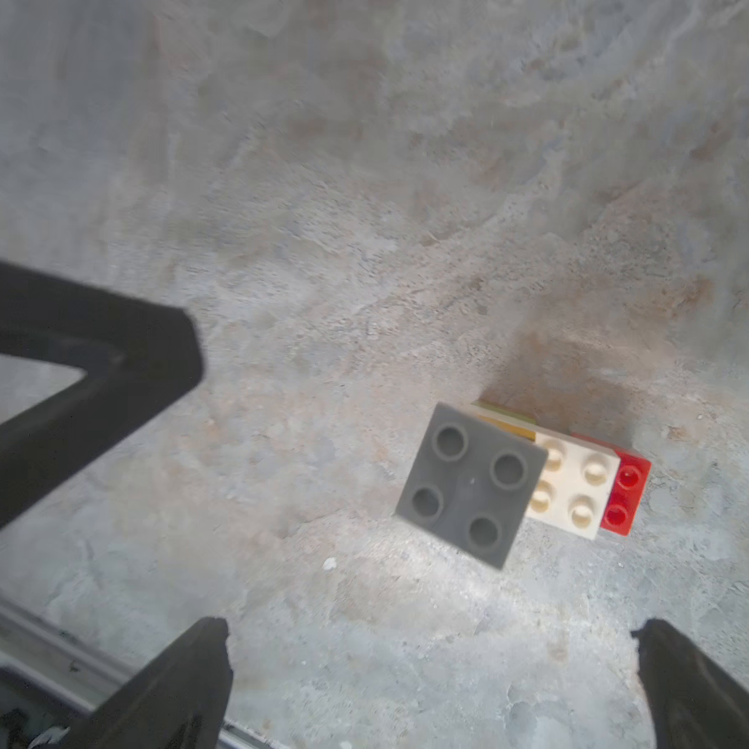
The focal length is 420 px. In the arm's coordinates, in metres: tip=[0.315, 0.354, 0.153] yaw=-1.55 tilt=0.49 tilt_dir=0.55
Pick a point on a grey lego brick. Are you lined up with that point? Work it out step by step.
Grey lego brick: pixel (474, 472)
Spot straight below the gripper: (498, 483)
Error right in the picture: about 0.007 m, ignoring height (the point only appears left of the landing spot because of the viewpoint)
Error up in the picture: about 0.032 m
Picture right, in the arm's axes = (cos(yaw), sin(yaw)) = (cos(-1.55), sin(-1.55)) = (0.021, -1.000)
Picture up, in the arm's axes = (-sin(yaw), cos(yaw)) = (1.000, 0.021)
Move = error right * picture right + error up * picture up = 0.007 * (0.021, -1.000) + 0.032 * (1.000, 0.021) = (0.032, -0.006) m
Goal = tip + move = (0.315, 0.354) + (0.032, -0.006) = (0.347, 0.348) m
Distance to move = sqrt(0.032^2 + (-0.006)^2) = 0.033 m
Lined up (within 0.02 m)? 0.033 >= 0.02, so no
